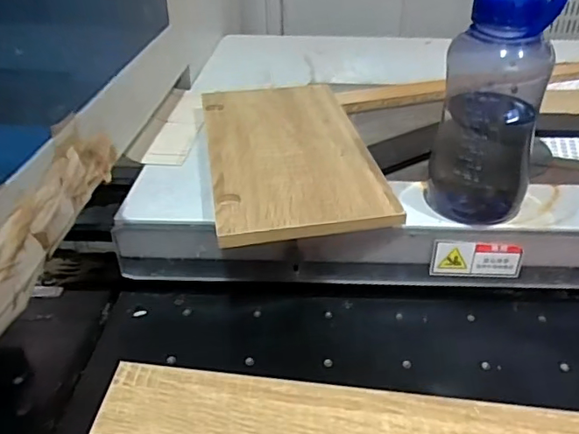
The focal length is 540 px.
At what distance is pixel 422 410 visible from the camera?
0.380m

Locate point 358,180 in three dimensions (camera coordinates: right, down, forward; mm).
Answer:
(79, -41, 618)

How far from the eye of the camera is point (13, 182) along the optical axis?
16.79 inches

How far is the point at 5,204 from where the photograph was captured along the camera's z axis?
1.370ft

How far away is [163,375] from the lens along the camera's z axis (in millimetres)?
401

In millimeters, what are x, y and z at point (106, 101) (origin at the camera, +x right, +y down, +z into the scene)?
(-338, -213, 1028)

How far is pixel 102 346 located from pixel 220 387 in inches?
10.67

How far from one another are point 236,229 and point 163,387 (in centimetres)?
19.3

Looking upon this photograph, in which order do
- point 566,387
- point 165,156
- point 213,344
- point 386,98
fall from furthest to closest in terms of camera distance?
point 386,98, point 165,156, point 213,344, point 566,387

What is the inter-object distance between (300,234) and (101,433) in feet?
0.872

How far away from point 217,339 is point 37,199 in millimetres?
258

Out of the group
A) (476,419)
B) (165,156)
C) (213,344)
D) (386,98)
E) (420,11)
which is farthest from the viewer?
(420,11)

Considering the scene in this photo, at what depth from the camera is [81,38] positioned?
1.820 meters

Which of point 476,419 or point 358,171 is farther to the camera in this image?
point 358,171

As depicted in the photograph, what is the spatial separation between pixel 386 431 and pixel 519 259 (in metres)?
0.310

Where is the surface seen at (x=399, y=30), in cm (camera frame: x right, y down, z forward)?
(45.7, -77.3, 223.1)

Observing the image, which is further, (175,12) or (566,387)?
(175,12)

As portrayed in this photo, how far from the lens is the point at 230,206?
584mm

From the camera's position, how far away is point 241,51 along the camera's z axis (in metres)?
1.126

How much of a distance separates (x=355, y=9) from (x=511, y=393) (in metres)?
1.967

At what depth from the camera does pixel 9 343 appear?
61.9 cm

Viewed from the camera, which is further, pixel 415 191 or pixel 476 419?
pixel 415 191

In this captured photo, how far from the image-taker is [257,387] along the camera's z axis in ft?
1.295
